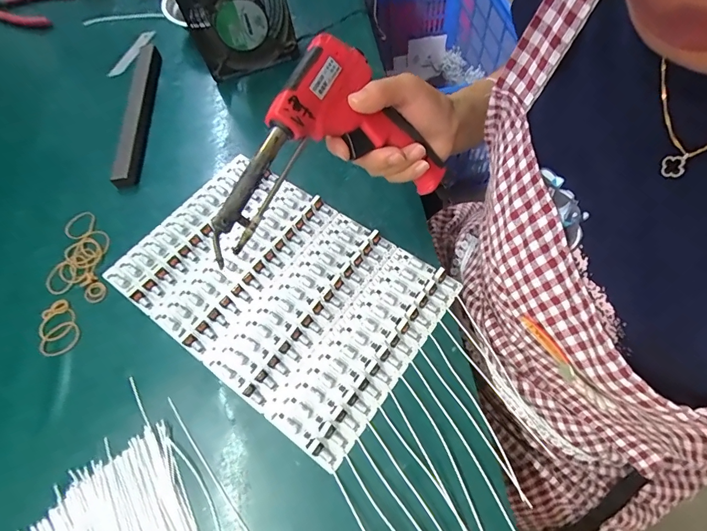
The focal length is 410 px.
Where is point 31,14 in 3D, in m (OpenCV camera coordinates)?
(-0.478, -0.374, 0.646)

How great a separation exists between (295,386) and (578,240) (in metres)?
0.25

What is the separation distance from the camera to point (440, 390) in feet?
1.12

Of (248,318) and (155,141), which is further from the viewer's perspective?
(155,141)

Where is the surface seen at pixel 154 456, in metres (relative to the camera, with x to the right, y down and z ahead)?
(-0.159, 0.153, 0.341)

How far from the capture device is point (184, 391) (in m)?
0.36

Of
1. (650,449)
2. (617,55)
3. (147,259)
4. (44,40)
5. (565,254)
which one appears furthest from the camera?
(44,40)

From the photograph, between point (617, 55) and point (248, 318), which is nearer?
point (617, 55)

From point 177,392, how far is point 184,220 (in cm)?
18.0

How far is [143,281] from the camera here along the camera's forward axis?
1.360 ft

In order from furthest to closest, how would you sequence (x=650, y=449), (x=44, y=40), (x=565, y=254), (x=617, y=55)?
(x=44, y=40) → (x=650, y=449) → (x=565, y=254) → (x=617, y=55)

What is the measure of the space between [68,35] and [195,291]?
529mm

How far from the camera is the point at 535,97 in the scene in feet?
0.81

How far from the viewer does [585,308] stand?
0.22 m

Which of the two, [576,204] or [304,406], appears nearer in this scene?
[576,204]

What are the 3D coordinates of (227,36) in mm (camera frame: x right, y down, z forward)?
(-150, -274, 503)

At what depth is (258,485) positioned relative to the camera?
1.061 ft

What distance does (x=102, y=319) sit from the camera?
16.02 inches

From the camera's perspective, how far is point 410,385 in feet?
1.12

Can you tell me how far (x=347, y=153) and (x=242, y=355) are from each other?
197 millimetres

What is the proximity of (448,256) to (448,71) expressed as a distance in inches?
39.78

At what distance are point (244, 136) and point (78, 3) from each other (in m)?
0.41

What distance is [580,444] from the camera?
1.126 ft
